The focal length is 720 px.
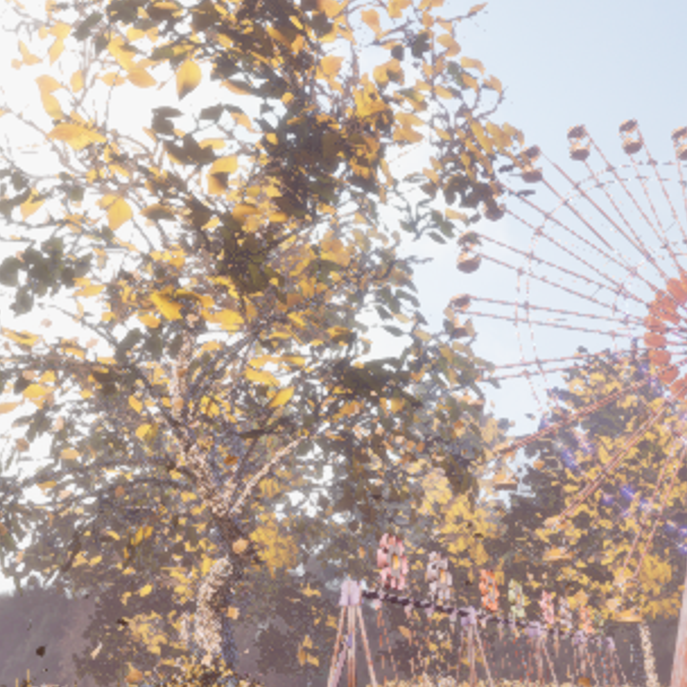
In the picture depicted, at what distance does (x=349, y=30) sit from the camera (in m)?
23.0

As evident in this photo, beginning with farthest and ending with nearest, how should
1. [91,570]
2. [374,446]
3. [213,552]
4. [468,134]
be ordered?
[91,570] > [213,552] > [374,446] > [468,134]

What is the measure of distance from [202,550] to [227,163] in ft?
114

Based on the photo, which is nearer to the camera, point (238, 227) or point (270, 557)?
point (238, 227)

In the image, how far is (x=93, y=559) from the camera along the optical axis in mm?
57501

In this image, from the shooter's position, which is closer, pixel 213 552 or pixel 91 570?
pixel 213 552

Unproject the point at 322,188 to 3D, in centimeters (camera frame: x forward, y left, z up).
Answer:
(2499, 57, 527)

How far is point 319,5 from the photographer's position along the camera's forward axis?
1958cm

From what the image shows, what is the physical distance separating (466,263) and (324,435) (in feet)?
83.8

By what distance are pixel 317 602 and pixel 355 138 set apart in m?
52.3

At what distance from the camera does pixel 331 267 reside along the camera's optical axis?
27.2 m

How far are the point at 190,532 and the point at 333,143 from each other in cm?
3688

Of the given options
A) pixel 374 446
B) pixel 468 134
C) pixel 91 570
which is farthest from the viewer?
pixel 91 570

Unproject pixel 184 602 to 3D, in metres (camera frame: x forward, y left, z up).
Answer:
(58.26, 12.01, -20.18)

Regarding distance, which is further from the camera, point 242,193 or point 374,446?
point 374,446

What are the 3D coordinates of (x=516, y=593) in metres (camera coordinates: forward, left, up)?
(21.57, -5.39, -7.67)

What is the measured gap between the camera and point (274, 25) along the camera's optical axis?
70.0 feet

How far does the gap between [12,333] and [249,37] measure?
1114 cm

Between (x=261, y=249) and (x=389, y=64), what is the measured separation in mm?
7374

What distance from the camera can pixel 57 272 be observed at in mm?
19191

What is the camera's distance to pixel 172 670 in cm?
5694

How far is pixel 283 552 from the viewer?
57.6 metres

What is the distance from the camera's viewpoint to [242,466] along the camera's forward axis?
3773 centimetres
